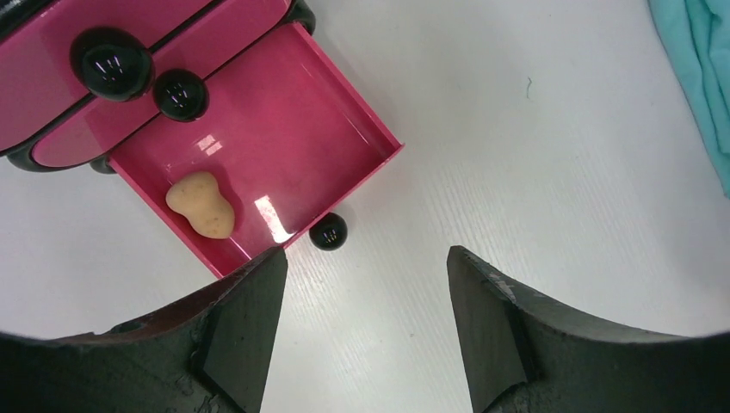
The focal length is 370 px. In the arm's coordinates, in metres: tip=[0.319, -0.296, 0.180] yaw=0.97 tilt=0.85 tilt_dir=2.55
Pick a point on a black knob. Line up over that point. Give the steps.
Black knob: at (113, 64)
Where the gripper would land: (369, 223)
Gap right in the picture ≈ -0.104 m
Gap up in the picture ≈ 0.078 m
Picture right, in the arm's axes = (cos(yaw), sin(yaw)) = (cos(0.97), sin(0.97)) = (0.565, 0.825)
Picture up, in the arm's axes = (-sin(yaw), cos(yaw)) = (-0.825, 0.565)
Move = gap right × picture right + gap up × picture up = -0.104 × (0.565, 0.825) + 0.078 × (-0.825, 0.565) = (-0.123, -0.042) m
Goal = tip + move = (0.319, -0.296) + (-0.123, -0.042) = (0.196, -0.338) m
Length of the move = √((-0.123)² + (-0.042)²) = 0.130 m
Lined up before the move (within 0.02 m)? 0.130 ≥ 0.02, so no
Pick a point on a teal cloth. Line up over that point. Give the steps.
Teal cloth: at (690, 21)
Where the gripper would land: (369, 223)
Gap right in the picture ≈ 0.257 m
Gap up in the picture ≈ 0.163 m
Picture right, in the arm's axes = (cos(yaw), sin(yaw)) = (cos(0.97), sin(0.97)) = (0.565, 0.825)
Picture up, in the arm's axes = (-sin(yaw), cos(yaw)) = (-0.825, 0.565)
Move = gap right × picture right + gap up × picture up = 0.257 × (0.565, 0.825) + 0.163 × (-0.825, 0.565) = (0.011, 0.304) m
Goal = tip + move = (0.319, -0.296) + (0.011, 0.304) = (0.330, 0.008) m
Length of the move = √(0.011² + 0.304²) = 0.304 m
Lined up before the move (within 0.02 m)? 0.304 ≥ 0.02, so no
